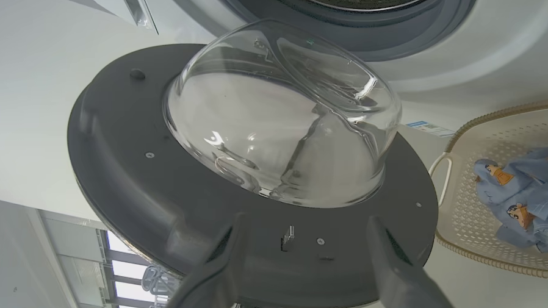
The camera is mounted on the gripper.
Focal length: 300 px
(1) From where the camera sits, does pixel 488,202 lie nearer than pixel 456,281? True or false?
Solution: True
(2) Let me know the depth of pixel 451,160. No need to be exact. Spell it out.
Solution: Fifty-three centimetres
(3) I need to know if pixel 462,204 is closer than 130 centimetres to the camera. True or false?
Solution: True
